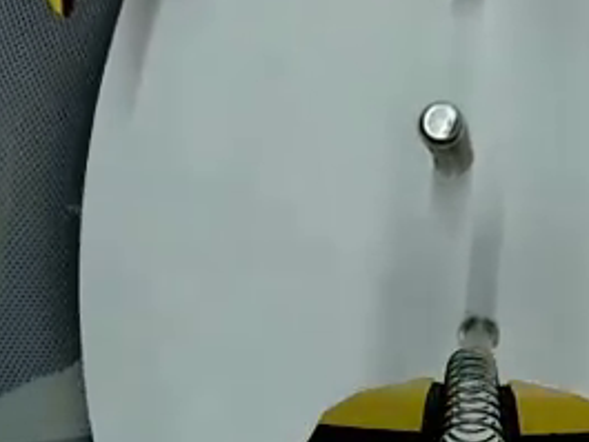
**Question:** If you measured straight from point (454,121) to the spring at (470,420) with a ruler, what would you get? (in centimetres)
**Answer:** 8.9 cm.

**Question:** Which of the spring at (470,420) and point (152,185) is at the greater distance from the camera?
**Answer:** Point (152,185).

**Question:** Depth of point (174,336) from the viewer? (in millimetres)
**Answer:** 244 mm.

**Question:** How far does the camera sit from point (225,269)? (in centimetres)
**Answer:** 23.2 cm.

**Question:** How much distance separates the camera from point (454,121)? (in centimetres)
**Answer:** 13.8 cm.

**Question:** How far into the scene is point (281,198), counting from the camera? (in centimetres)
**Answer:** 22.2 cm.

